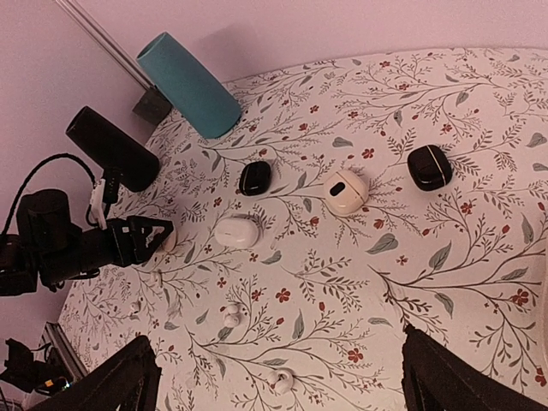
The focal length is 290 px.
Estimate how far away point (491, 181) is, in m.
0.250
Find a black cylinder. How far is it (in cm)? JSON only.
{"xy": [101, 140], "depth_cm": 49.6}
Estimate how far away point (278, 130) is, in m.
0.466
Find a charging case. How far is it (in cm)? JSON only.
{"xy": [345, 190], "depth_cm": 31.2}
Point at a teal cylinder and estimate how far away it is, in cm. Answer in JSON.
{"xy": [183, 80], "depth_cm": 44.1}
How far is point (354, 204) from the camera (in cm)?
30.8
